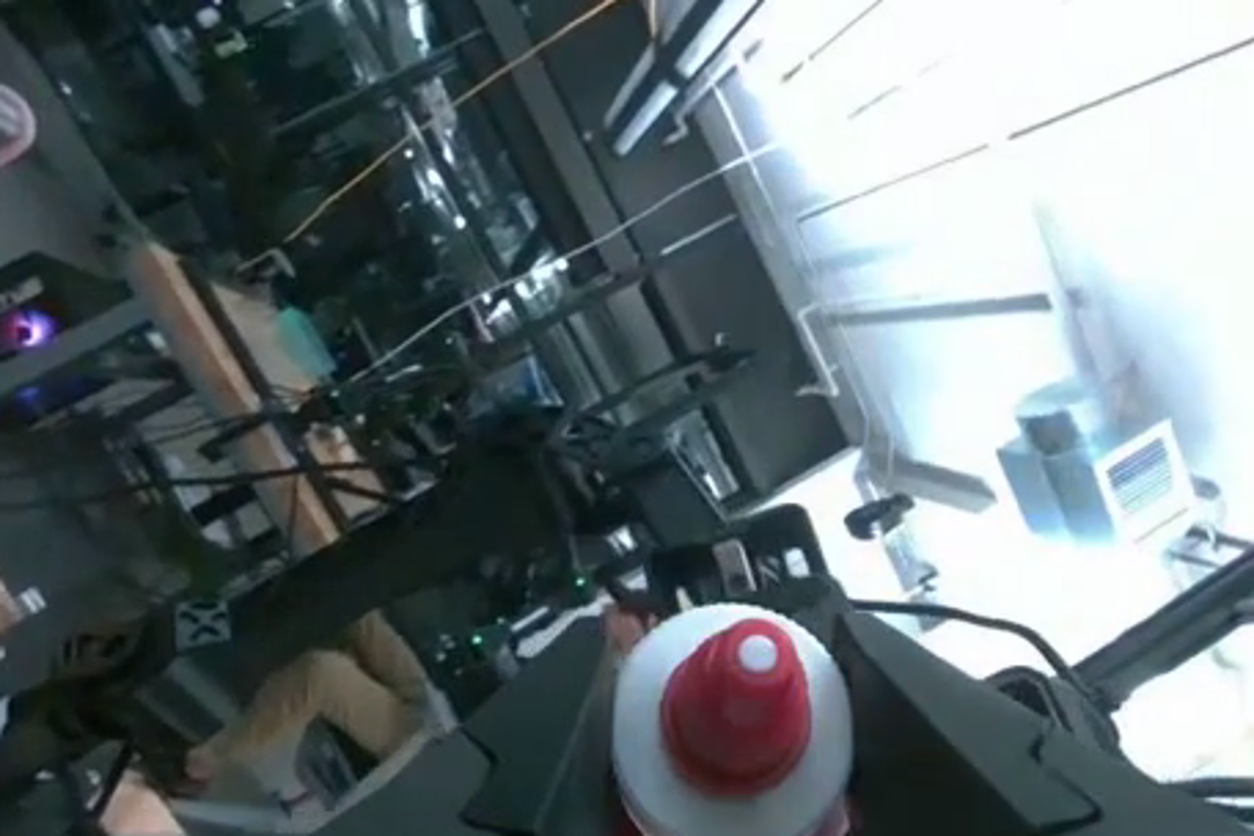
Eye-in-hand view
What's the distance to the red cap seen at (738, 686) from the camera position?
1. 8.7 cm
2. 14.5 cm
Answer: 1
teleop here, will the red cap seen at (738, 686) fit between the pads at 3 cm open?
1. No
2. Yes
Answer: 2
